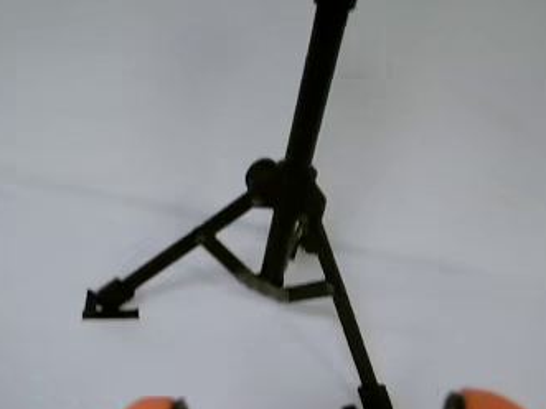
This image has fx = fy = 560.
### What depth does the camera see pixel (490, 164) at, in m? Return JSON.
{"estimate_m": 0.398}

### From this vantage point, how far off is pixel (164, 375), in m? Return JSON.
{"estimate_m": 0.290}

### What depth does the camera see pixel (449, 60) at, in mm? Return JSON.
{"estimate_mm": 376}

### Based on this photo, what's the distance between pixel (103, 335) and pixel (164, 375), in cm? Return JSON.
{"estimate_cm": 4.5}

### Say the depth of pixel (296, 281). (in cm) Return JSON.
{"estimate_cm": 37.6}

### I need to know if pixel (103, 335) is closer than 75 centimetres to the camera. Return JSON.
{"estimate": true}

